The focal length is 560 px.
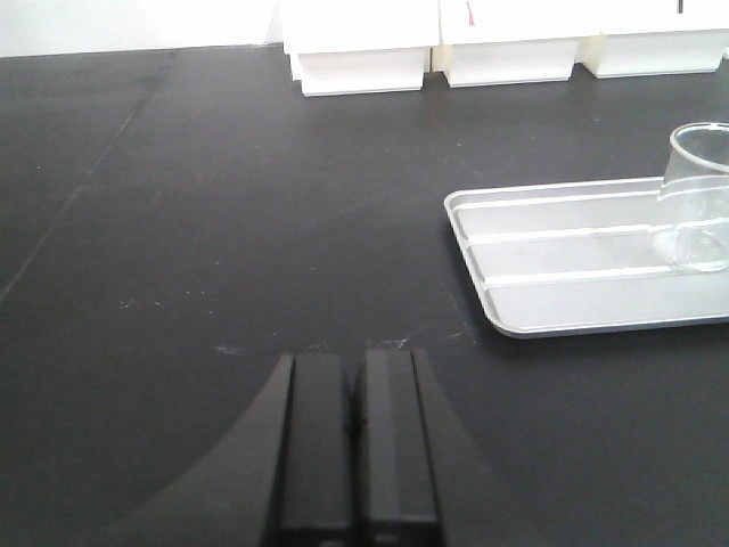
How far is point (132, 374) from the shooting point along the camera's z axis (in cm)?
29.6

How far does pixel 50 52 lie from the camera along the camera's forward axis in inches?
30.38

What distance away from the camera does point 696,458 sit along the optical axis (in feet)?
0.790

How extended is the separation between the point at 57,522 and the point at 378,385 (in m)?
0.202

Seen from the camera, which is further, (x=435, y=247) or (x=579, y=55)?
(x=579, y=55)

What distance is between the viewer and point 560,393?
272mm

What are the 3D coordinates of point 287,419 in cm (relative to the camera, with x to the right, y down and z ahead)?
(-1.1, 2.8, 9.2)

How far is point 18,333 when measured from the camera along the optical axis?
324 millimetres

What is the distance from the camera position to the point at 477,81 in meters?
0.605

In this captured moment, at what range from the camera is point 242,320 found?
1.065 feet

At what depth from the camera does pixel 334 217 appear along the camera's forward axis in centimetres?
41.1

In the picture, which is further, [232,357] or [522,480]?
[232,357]

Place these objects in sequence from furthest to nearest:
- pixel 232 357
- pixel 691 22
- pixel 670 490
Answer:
pixel 691 22 > pixel 232 357 > pixel 670 490

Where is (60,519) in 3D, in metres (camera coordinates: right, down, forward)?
(-0.120, 0.110, 0.233)

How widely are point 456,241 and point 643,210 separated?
132 millimetres

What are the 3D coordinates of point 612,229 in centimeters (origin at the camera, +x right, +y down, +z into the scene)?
(17.1, -1.4, 37.3)

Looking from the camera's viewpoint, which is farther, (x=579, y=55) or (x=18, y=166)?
(x=579, y=55)

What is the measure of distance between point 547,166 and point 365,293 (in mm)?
212

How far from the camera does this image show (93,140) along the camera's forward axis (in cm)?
53.8

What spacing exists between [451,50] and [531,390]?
41.2 centimetres

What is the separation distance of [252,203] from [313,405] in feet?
1.134

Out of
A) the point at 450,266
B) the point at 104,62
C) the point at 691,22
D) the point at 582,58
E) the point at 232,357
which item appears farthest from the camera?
the point at 104,62

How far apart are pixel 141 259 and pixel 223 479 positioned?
330 mm
